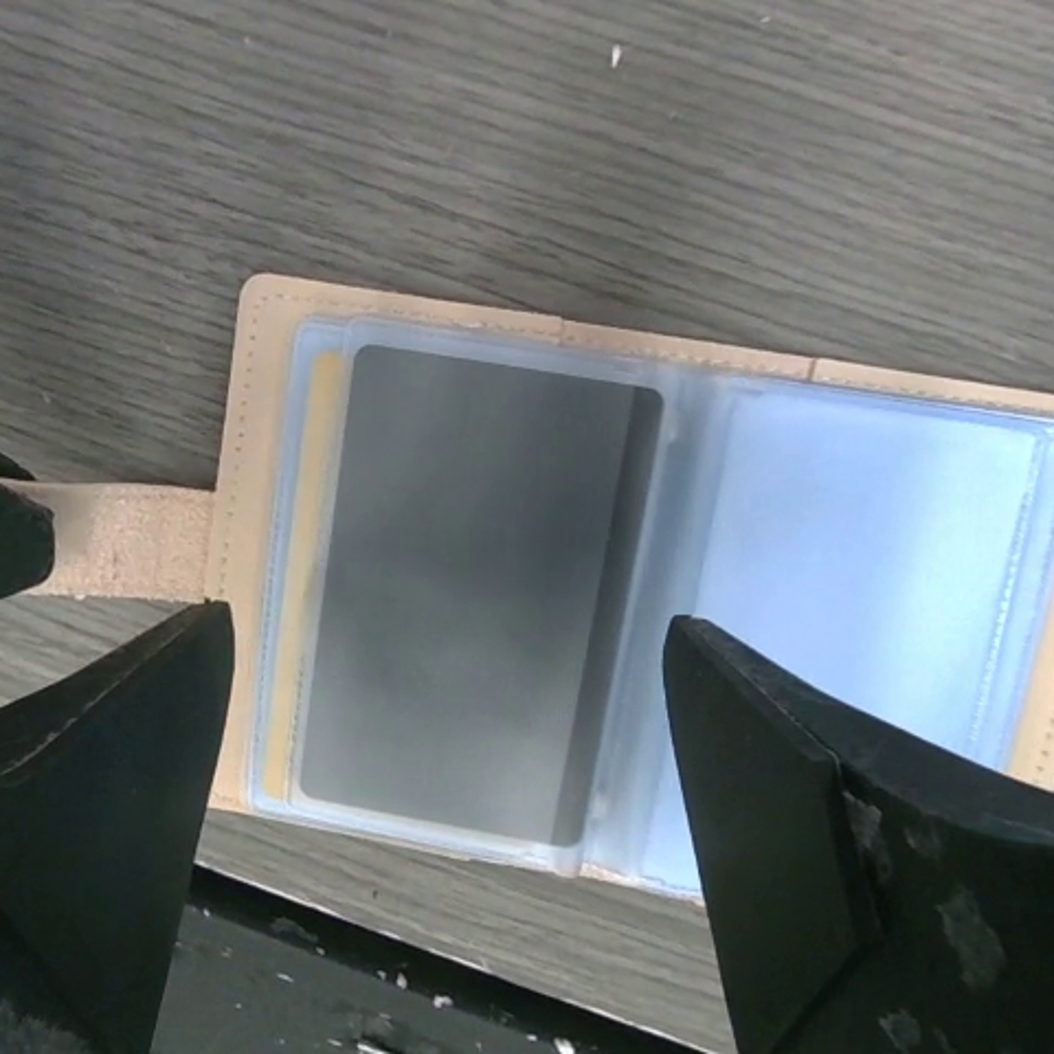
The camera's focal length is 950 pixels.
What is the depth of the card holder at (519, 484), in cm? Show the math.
Real span ≈ 10.0 cm
Opposite edges: (527, 865), (610, 329)
Apparent span = √((610 - 527)² + (865 - 329)²) = 542 px
Distance = focal length × real span / apparent span = 950 × 10.0 / 542 = 17.5 cm
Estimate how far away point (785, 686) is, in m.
0.110
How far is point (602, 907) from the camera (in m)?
0.189
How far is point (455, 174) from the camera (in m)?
0.165
